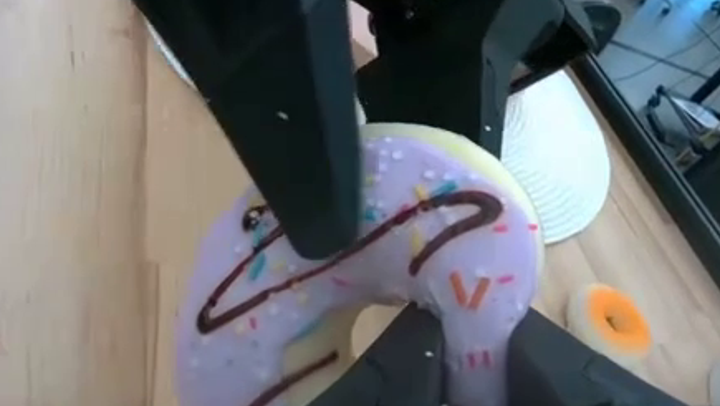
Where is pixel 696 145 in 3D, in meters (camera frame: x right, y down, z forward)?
(1.484, -0.258, 2.245)

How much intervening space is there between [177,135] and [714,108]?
336.2 centimetres

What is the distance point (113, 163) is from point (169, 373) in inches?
3.81

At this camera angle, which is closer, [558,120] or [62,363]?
[62,363]

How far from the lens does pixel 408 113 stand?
14.5 cm

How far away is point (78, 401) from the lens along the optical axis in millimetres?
174

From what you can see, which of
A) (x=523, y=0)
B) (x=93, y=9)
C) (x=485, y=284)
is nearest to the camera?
(x=485, y=284)

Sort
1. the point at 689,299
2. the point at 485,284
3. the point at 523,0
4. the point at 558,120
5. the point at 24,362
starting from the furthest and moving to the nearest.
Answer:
1. the point at 558,120
2. the point at 689,299
3. the point at 24,362
4. the point at 523,0
5. the point at 485,284

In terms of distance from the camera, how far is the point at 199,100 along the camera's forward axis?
28.2cm

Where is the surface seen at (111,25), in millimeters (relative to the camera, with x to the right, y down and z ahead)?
(-126, -90, 292)

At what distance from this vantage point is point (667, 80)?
2996 millimetres

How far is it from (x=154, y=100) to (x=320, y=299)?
0.199 metres

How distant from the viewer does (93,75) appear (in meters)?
0.265

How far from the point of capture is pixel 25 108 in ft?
0.783

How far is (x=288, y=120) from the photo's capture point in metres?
0.094

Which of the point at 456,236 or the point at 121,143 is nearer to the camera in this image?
the point at 456,236

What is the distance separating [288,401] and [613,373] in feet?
0.210

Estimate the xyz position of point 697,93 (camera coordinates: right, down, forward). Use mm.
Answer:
(1907, -620, 2878)

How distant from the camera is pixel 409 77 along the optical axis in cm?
14.9

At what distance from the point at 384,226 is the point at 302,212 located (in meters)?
0.015

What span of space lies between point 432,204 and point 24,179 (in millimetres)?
184

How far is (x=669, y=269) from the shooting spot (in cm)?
36.2

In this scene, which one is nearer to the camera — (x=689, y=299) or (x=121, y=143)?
(x=121, y=143)
